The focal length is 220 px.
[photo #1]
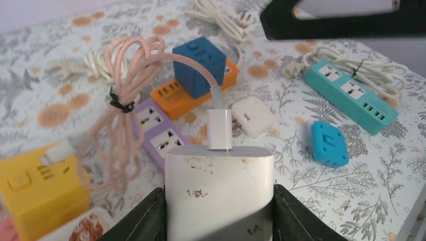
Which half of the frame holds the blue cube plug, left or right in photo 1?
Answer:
right
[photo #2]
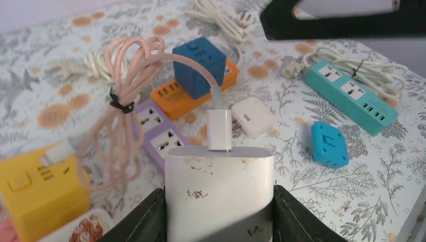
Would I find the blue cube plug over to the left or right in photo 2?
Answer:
right
